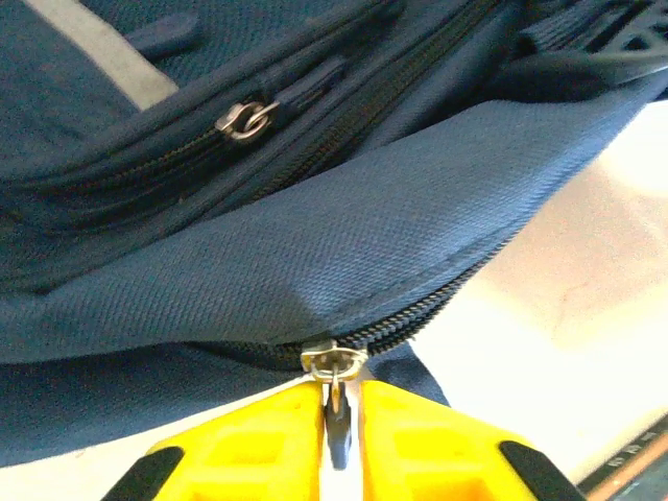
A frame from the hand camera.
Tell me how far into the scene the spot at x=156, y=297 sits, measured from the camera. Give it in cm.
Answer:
It's roughly 9.5 centimetres from the lens.
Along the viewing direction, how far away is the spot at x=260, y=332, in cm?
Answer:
Around 9.5 centimetres.
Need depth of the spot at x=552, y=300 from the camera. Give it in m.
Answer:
Approximately 0.249 metres.
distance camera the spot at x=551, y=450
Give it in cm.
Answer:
It's 22.1 centimetres away.
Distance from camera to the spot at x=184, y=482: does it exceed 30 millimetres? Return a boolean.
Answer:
true
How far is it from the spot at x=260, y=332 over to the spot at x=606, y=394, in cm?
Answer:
~23.7 centimetres
